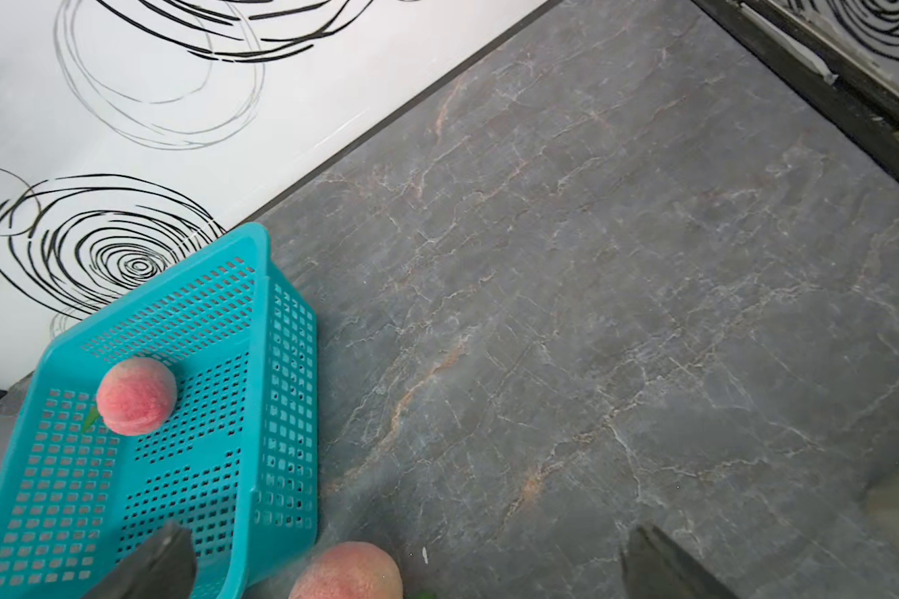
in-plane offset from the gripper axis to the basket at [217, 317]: 20.3 centimetres to the left / 18.3 centimetres down
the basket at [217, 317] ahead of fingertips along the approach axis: 31.8 centimetres
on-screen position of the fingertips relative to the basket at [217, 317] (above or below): below
